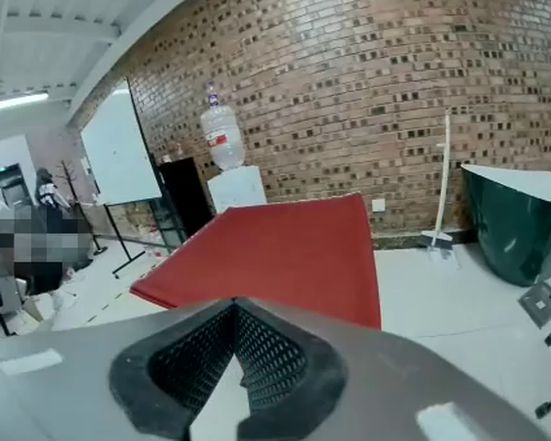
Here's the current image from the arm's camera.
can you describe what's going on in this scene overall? it's an indoor room with a brick wall and a pale floor, seen from just behind a gripper with black textured fingers. a red cloth is spread out in front of the gripper, with a big clear water bottle standing behind it. there's also a whiteboard on a stand to the left and a large dark green object on the right.
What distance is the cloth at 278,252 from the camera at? ~0.52 m
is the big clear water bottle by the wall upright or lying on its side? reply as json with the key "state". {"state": "upright"}
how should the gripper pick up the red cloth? pinch it gently by an edge or corner and lift slowly so it doesn't bunch up or slip.
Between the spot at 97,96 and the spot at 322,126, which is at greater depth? The spot at 97,96
